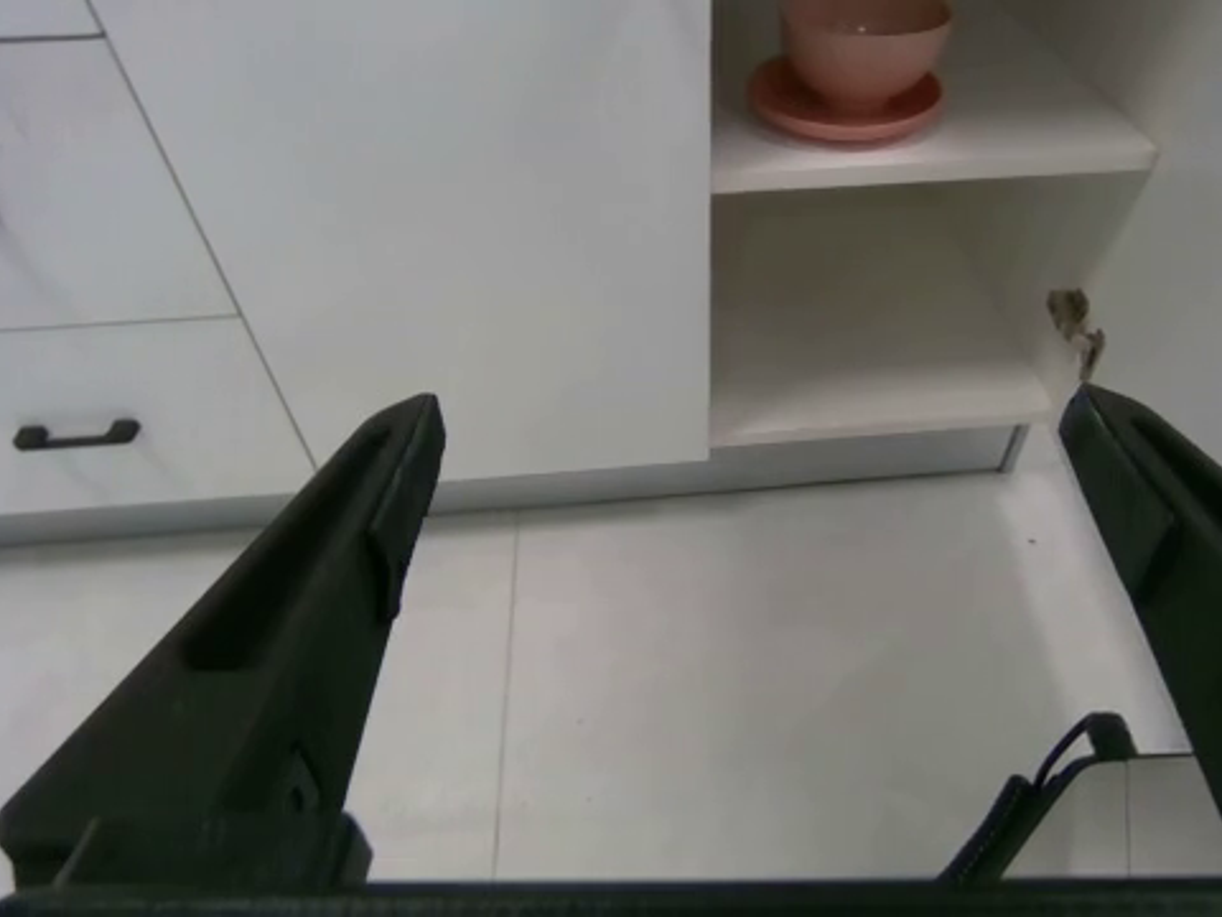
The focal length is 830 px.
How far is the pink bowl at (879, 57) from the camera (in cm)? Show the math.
Real span ≈ 12.2 cm
Edge pixels: (790, 57), (938, 57)
Apparent span = 938 - 790 = 148 px
Distance = focal length * real span / apparent span = 830 * 12.2 / 148 = 68.4 cm
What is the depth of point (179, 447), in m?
0.761
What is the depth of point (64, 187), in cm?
58.9
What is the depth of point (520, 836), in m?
0.695
